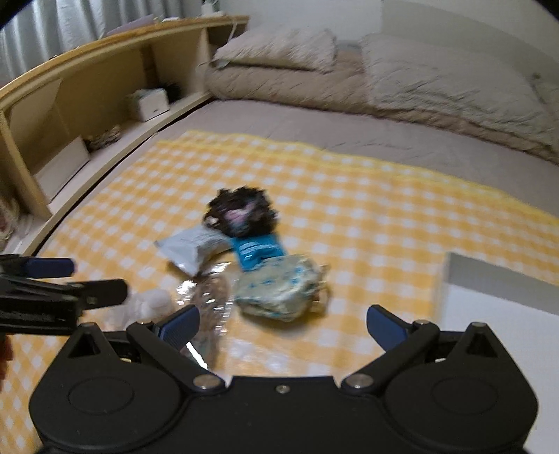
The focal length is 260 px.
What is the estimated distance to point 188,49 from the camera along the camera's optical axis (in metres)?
0.663

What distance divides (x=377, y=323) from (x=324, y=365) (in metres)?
0.137

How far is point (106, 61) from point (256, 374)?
3.033 ft

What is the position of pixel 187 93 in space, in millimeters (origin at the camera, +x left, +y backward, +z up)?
(362, -787, 544)

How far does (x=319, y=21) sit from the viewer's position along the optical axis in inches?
29.89

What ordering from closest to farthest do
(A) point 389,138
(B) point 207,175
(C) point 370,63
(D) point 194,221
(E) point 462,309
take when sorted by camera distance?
(E) point 462,309 < (D) point 194,221 < (B) point 207,175 < (A) point 389,138 < (C) point 370,63

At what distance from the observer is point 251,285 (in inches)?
10.15

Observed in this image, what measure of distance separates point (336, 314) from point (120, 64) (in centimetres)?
95.5

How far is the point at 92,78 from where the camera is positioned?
497 millimetres

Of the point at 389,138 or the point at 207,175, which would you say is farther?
the point at 389,138

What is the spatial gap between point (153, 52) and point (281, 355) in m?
1.065

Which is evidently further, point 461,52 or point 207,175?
point 461,52

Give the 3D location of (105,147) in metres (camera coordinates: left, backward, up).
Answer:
(0.482, -0.537, 0.255)

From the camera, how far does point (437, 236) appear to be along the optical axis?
327 millimetres

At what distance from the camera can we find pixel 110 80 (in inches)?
22.43

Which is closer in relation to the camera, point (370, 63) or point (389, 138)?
point (389, 138)

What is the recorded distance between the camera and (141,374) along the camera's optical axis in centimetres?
5.2

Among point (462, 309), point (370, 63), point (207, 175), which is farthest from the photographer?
point (370, 63)

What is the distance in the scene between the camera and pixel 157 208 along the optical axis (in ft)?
1.265

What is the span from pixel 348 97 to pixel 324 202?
43.1 centimetres

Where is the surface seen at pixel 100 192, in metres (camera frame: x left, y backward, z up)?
(0.376, -0.420, 0.101)

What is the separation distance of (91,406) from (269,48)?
0.864 metres

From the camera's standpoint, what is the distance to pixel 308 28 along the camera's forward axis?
638 millimetres
